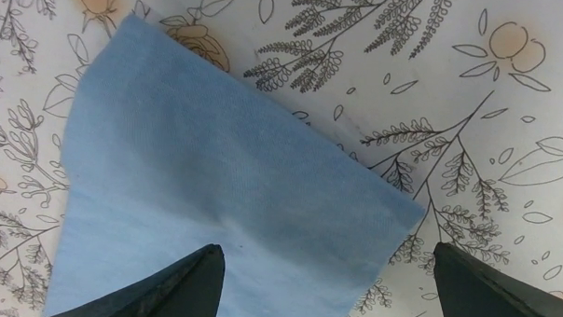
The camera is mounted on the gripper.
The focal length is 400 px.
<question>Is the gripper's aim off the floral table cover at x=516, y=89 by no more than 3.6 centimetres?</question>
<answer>no</answer>
